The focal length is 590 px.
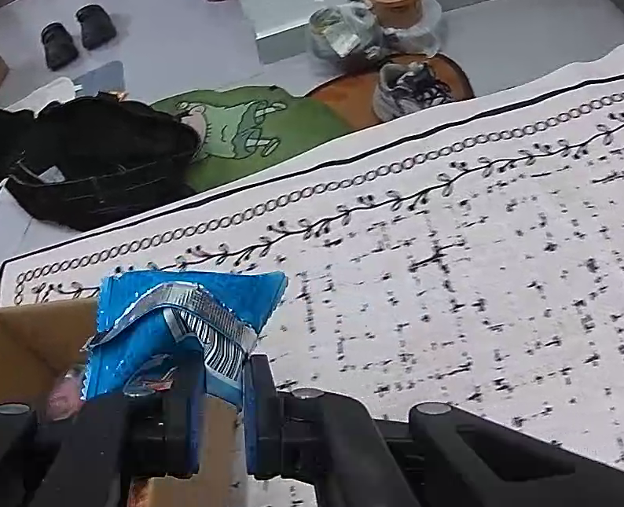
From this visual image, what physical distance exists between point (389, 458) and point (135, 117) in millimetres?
1209

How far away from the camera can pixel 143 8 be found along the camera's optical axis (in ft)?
5.997

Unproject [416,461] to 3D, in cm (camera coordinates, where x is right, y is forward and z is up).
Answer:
(1.7, 8.6, -3.2)

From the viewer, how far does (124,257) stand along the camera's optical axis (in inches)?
19.93

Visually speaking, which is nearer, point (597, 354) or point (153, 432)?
point (153, 432)

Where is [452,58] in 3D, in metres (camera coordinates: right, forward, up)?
(0.332, 1.276, 0.440)

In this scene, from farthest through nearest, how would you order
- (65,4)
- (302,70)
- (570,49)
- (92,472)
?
1. (65,4)
2. (302,70)
3. (570,49)
4. (92,472)

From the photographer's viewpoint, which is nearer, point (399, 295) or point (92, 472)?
point (92, 472)

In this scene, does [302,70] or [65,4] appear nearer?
[302,70]

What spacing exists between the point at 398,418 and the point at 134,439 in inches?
11.59

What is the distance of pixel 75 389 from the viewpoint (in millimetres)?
392

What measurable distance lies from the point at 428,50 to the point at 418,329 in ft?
3.412

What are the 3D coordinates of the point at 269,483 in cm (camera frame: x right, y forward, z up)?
(-2.4, 35.5, -14.7)

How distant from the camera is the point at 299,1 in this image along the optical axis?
53.60 inches

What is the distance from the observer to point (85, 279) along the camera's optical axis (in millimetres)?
502

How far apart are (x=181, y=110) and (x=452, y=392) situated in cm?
120.7

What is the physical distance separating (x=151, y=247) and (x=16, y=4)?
2485mm

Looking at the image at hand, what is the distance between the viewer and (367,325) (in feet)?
1.327

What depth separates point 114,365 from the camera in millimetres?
137

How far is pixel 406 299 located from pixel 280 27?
116.5 centimetres

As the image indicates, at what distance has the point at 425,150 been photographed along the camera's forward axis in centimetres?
47.4

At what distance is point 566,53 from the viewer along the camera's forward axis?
3.925 feet

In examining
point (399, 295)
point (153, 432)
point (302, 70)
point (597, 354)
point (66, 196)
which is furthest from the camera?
point (302, 70)
